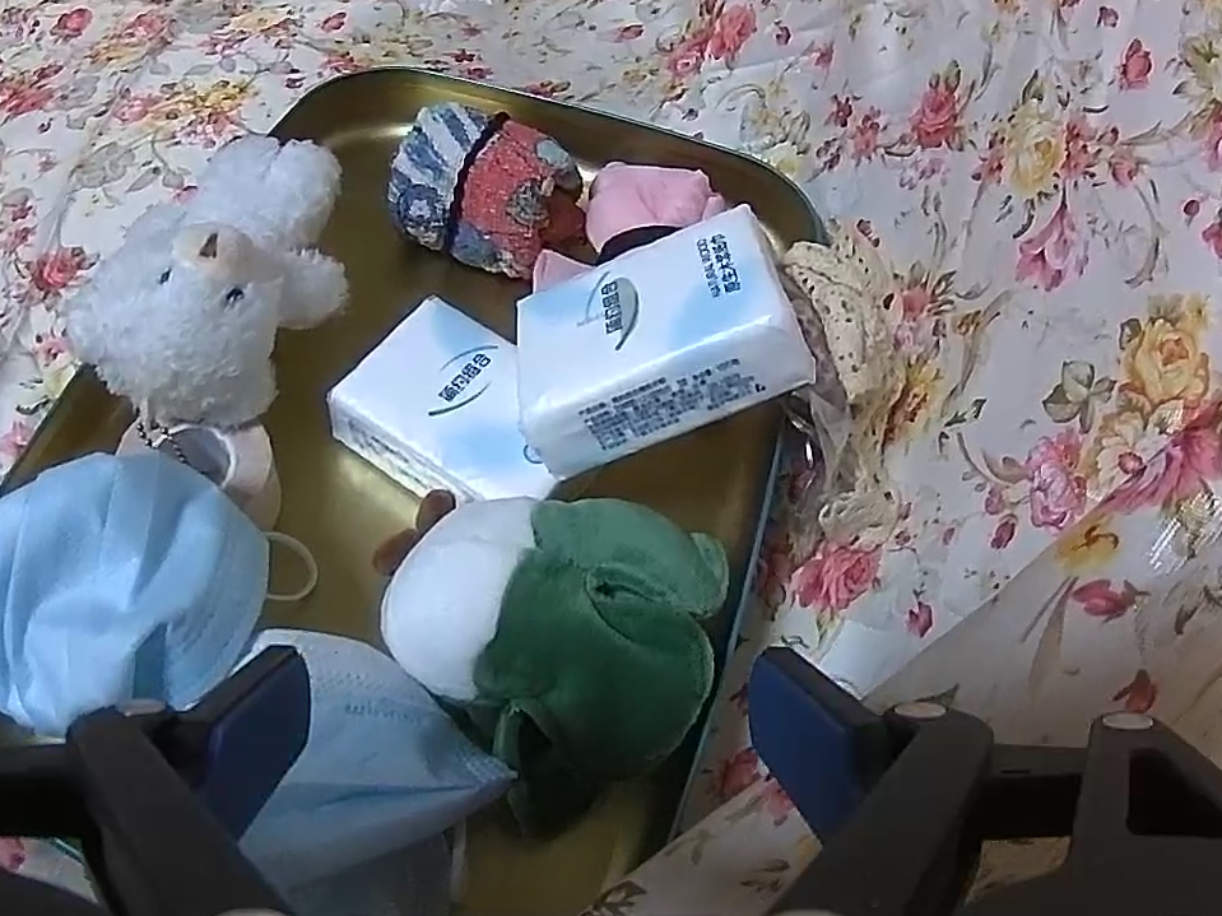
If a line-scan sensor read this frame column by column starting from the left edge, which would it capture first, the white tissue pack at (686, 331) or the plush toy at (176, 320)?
The plush toy.
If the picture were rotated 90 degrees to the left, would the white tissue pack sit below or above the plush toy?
Above.
